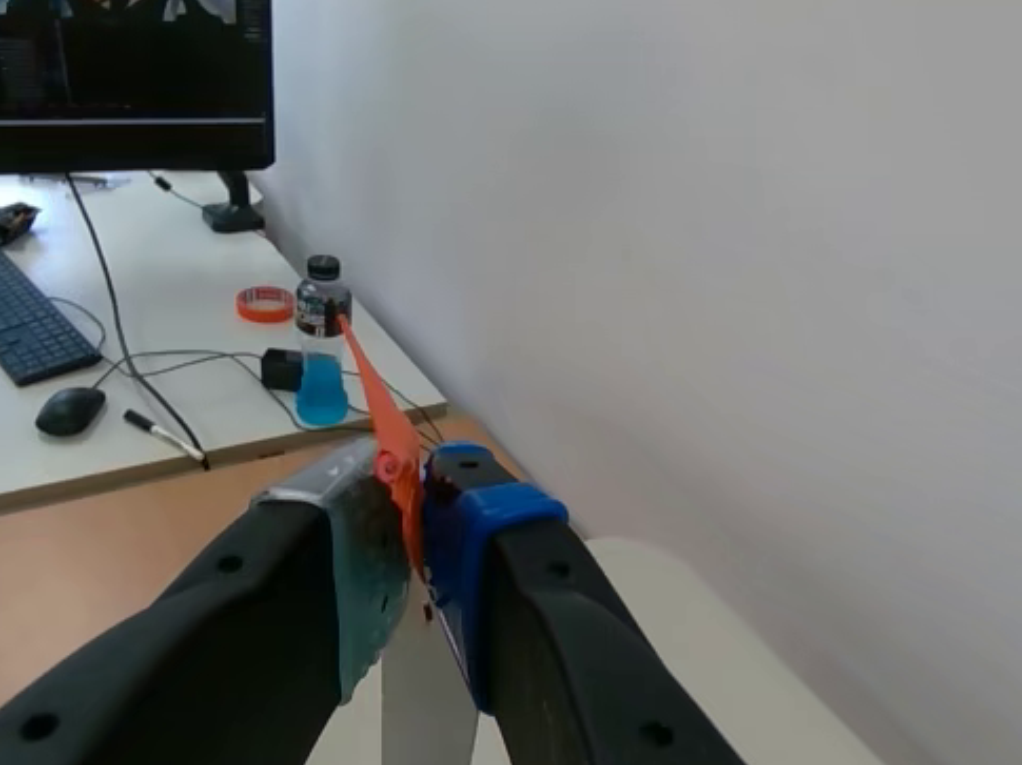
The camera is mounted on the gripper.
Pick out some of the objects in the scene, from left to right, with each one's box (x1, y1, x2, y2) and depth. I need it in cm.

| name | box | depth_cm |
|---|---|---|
| black computer mouse | [36, 388, 105, 436] | 99.7 |
| orange tape roll | [236, 287, 295, 322] | 128.4 |
| black power adapter | [261, 348, 303, 392] | 110.3 |
| clear plastic bottle | [295, 255, 352, 426] | 97.4 |

